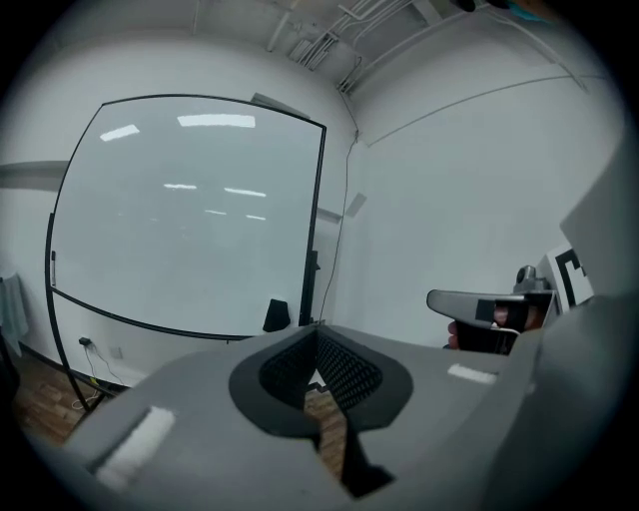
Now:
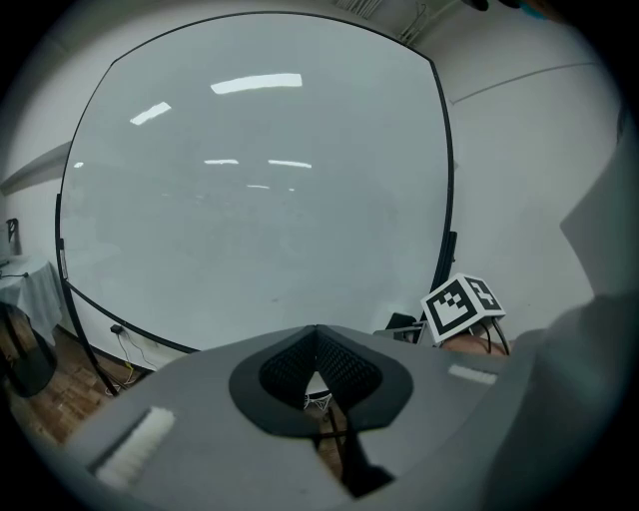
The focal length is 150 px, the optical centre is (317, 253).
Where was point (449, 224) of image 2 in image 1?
[311, 246]
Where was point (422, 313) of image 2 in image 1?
[301, 302]
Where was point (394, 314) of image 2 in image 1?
[272, 300]
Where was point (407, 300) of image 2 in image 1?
[285, 293]
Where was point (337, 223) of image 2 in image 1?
[235, 250]
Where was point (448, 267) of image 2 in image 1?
[313, 273]
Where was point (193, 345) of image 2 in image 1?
[159, 323]
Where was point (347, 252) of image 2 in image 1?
[241, 265]
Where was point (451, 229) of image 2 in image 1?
[313, 249]
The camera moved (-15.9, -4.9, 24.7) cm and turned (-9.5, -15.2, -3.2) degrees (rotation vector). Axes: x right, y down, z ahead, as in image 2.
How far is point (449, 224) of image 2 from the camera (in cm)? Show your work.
Match in image 1: (311, 246)
Lens distortion: too large to triangulate
Estimated depth: about 25.7 cm
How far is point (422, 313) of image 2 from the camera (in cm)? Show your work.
Match in image 1: (301, 302)
Lens distortion: too large to triangulate
Estimated depth: about 28.3 cm
